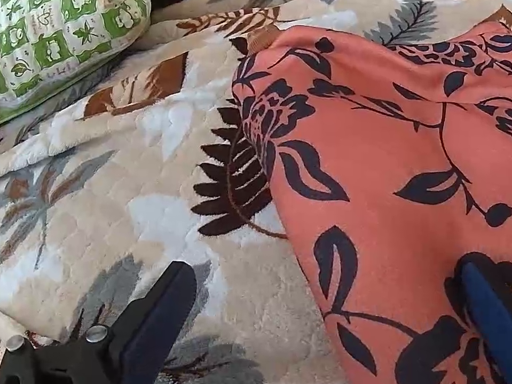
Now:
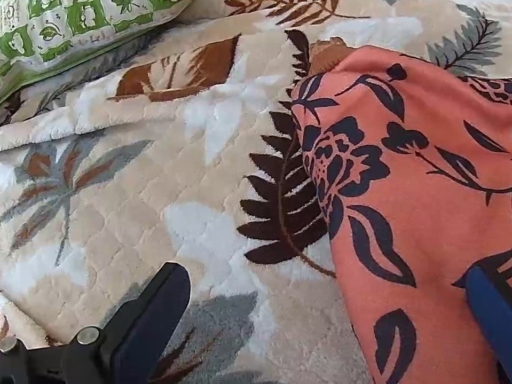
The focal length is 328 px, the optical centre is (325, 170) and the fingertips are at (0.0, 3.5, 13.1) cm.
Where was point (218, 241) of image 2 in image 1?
[175, 222]
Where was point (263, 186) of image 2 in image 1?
[213, 170]
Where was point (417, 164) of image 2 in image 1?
[342, 103]
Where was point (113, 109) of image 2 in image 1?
[80, 127]
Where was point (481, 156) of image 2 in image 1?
[407, 103]
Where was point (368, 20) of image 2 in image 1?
[306, 19]
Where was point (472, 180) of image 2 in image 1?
[397, 113]
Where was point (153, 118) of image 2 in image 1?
[116, 130]
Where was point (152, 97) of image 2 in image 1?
[114, 112]
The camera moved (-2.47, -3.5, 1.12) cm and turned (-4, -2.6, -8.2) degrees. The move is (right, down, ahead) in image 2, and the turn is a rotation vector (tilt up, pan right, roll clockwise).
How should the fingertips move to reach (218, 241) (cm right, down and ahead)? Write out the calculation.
Match in image 1: (175, 222)
Lens distortion: significant, but it mostly cancels in the depth
With the camera's turn undone = (175, 222) rotated by (4, 2.6, 8.2) degrees = (189, 178)
Parallax in y = 178 - 241 = -63 px
Pixels from centre = 178 - 170 = 8 px
Depth = (focal length × move down - pixels from centre × move ahead) / parallax = (328 × (-3.5) - 8 × 1.12) / (-63) = (-1148 - 8.96) / (-63) = -1156.96 / (-63) = 18.4 cm
Right of the camera ≈ -6.4 cm
Down from the camera ≈ 4.2 cm
Offset = (right, down, depth) - fingertips = (-6.4, 4.2, 18.4) - (0.0, 3.5, 13.1) = (-6.4, 0.7, 5.3) cm
Between the fingers? no
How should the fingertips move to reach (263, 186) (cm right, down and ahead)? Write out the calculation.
Match in image 1: (213, 170)
Lens distortion: small
With the camera's turn undone = (213, 170) rotated by (4, 2.6, 8.2) degrees = (232, 133)
Parallax in y = 133 - 186 = -53 px
Pixels from centre = 133 - 170 = -37 px
Depth = (focal length × move down - pixels from centre × move ahead) / parallax = (328 × (-3.5) - (-37) × 1.12) / (-53) = (-1148 - (-41.44)) / (-53) = -1106.56 / (-53) = 20.9 cm
Right of the camera = (x - centre x) × depth / focal length = (263 - 325) × 20.9 / 328 = -4.0 cm
Down from the camera = (y - centre y) × depth / focal length = (186 - 170) × 20.9 / 328 = 1.0 cm
Offset = (right, down, depth) - fingertips = (-4.0, 1.0, 20.9) - (0.0, 3.5, 13.1) = (-4.0, -2.5, 7.8) cm
Between the fingers? no
